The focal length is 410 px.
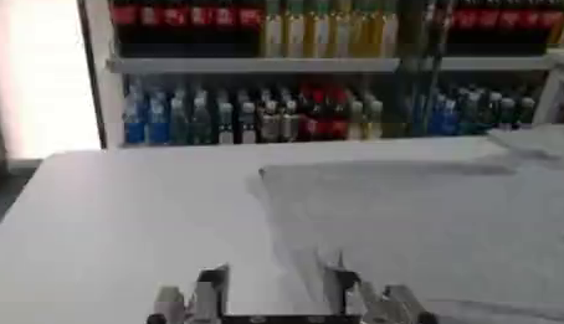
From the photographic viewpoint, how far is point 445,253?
0.360m

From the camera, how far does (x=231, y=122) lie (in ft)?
4.284

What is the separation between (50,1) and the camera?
1580mm

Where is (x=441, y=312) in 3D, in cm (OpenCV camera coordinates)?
(11.4, 10.8, 29.8)

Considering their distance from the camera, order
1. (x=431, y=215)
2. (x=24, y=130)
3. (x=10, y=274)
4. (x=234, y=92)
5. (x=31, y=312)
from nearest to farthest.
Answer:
(x=31, y=312)
(x=10, y=274)
(x=431, y=215)
(x=234, y=92)
(x=24, y=130)

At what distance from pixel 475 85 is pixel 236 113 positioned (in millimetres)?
877

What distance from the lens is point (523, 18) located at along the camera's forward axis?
135.9 cm

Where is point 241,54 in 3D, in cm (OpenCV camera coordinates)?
(-12.2, -32.2, 123.1)

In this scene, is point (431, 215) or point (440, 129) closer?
point (431, 215)

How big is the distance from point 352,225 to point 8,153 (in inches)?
76.36

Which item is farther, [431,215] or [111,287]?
[431,215]

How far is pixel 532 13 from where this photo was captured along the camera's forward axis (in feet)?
4.470

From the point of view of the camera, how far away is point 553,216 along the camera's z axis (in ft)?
1.394

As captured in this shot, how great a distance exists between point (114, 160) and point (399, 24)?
3.569ft

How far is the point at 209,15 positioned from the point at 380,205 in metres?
0.930

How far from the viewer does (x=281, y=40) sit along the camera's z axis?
1240 mm

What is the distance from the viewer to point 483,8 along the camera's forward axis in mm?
1335

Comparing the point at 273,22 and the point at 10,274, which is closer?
the point at 10,274

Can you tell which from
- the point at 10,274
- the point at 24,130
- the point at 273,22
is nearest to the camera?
the point at 10,274

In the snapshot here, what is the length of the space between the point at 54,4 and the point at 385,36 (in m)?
1.280

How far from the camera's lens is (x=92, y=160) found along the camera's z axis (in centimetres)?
47.9

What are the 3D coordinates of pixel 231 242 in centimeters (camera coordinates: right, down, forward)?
(-4.4, 7.1, 35.6)

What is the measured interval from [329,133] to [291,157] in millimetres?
870
